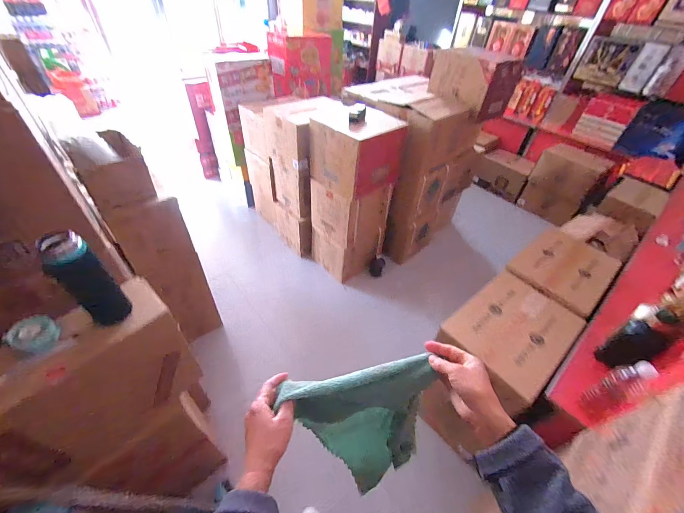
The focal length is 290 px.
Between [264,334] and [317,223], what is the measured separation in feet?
2.52

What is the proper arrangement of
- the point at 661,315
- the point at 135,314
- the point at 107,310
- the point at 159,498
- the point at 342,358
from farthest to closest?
the point at 342,358, the point at 661,315, the point at 159,498, the point at 135,314, the point at 107,310

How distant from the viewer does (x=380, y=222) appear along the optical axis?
1857 millimetres

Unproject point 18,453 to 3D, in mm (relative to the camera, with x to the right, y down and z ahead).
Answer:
(-591, 359, 531)

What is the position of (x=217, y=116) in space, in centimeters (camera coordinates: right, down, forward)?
(-97.5, -110.3, 228.6)

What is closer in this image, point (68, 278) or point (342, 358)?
point (68, 278)

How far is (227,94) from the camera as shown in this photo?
1.86 m

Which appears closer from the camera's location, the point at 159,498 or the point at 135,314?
the point at 135,314

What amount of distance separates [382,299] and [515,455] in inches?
64.66

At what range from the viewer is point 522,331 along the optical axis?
39.93 inches

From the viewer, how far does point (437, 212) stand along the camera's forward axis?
1.94 metres

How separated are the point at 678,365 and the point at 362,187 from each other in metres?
1.41

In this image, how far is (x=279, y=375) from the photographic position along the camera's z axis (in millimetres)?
464

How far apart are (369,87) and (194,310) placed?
154.2 centimetres

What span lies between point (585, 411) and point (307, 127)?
151.7 centimetres

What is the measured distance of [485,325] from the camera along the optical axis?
1.01m

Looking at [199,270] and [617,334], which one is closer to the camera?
[617,334]

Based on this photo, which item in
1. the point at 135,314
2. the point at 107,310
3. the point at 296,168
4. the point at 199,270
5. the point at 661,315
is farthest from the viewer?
the point at 296,168

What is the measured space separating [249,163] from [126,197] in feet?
3.92

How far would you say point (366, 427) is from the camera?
0.60m

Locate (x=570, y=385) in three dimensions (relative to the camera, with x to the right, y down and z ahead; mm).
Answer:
(684, 386, 871)

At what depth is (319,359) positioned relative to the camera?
6.144 feet

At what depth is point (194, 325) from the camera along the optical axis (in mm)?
1351
